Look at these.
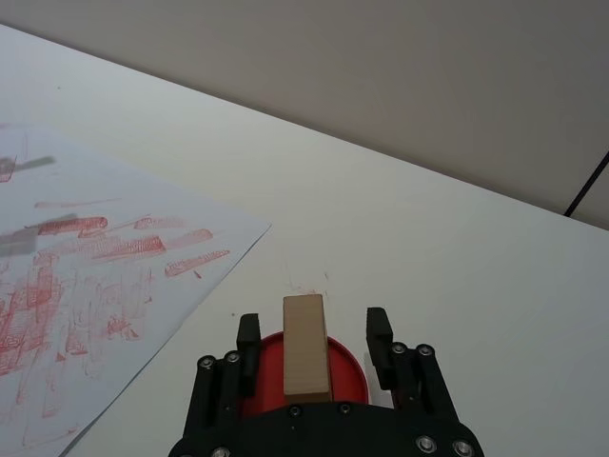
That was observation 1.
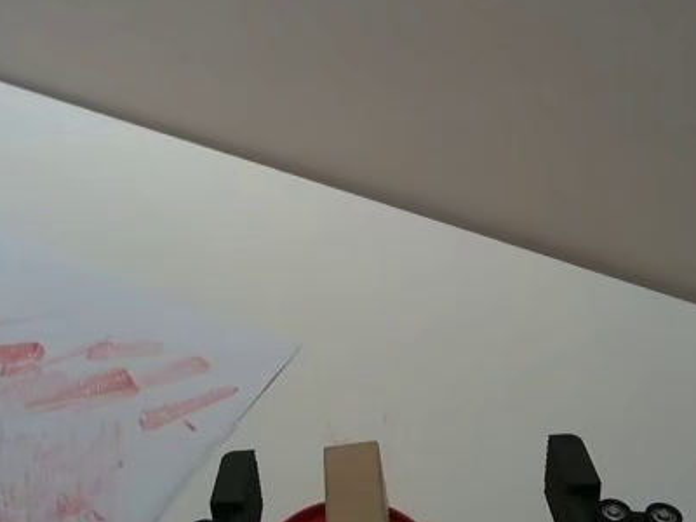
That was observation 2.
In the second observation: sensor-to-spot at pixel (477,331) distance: 33.9 cm
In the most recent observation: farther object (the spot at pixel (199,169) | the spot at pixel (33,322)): the spot at pixel (199,169)
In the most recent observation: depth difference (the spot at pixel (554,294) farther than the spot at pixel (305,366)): 5.5 cm
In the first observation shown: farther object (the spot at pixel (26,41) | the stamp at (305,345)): the spot at pixel (26,41)
